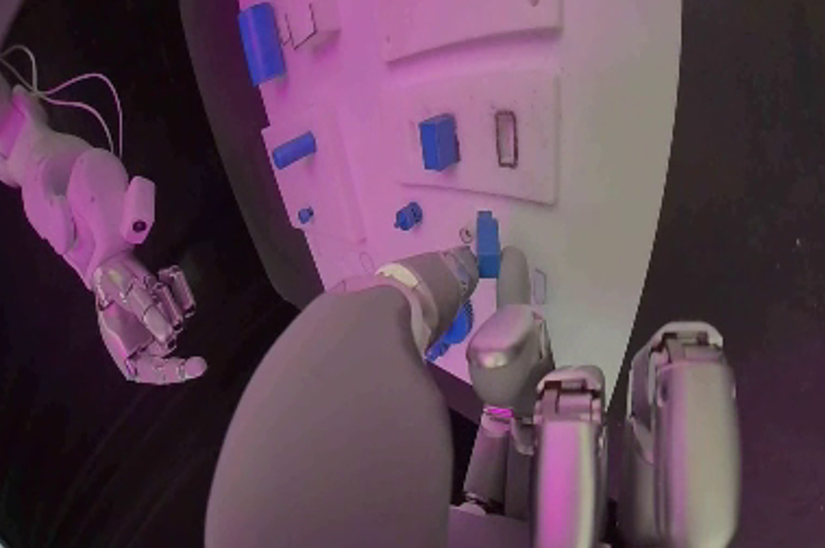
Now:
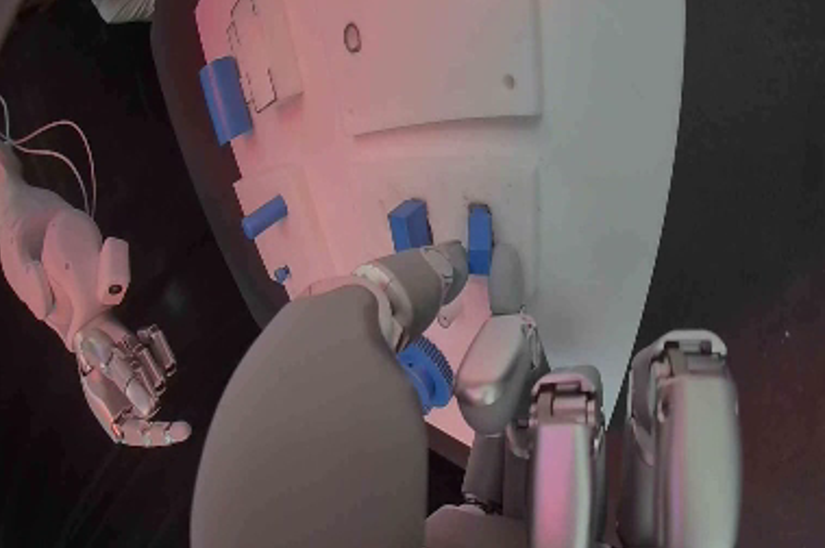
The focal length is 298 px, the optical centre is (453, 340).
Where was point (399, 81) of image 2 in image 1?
[435, 6]
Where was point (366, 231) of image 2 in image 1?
[394, 156]
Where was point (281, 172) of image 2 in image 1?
[312, 109]
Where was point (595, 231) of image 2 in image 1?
[612, 134]
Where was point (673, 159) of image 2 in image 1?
[678, 64]
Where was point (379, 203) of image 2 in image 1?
[409, 124]
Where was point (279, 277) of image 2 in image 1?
[302, 219]
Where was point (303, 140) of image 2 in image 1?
[337, 74]
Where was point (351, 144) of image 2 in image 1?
[385, 72]
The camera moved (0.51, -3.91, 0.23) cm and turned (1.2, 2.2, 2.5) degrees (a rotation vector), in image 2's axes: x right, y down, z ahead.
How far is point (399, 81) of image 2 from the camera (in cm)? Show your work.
Same point in image 1: (435, 6)
Lens distortion: too large to triangulate
Estimated depth ~ 11.4 cm
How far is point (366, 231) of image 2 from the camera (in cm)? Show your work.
Same point in image 1: (394, 156)
Lens distortion: too large to triangulate
Estimated depth ~ 18.9 cm
